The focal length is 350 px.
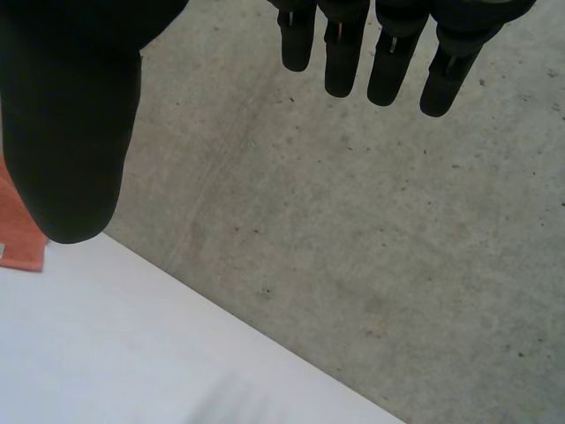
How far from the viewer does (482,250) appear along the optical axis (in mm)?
601

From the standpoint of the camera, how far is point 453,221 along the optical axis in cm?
61.1

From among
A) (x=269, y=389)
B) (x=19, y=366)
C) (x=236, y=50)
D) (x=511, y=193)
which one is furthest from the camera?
(x=236, y=50)

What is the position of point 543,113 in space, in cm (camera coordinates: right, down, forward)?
(44.8, -16.3, 58.5)

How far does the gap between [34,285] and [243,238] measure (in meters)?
0.35

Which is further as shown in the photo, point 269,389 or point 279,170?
point 279,170

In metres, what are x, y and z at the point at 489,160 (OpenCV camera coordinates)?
(0.366, -0.085, 0.601)

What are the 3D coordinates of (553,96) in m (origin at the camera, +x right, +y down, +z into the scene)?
(0.463, -0.190, 0.583)

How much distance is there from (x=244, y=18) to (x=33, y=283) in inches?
23.36

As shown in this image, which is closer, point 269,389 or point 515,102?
point 269,389

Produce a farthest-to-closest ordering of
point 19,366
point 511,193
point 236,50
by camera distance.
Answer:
point 236,50
point 511,193
point 19,366

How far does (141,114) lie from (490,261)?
73.3 centimetres

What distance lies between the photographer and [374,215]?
63.8cm

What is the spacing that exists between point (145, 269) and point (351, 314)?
0.40 m

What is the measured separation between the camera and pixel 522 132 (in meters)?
0.59

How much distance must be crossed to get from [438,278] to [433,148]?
9.11 inches

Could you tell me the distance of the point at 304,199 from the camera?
0.67 metres

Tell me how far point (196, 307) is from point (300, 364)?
0.709 feet

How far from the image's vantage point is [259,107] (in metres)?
0.69

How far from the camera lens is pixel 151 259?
0.73 m

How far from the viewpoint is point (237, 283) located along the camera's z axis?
0.69 meters

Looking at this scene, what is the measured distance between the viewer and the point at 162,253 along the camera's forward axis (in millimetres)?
722
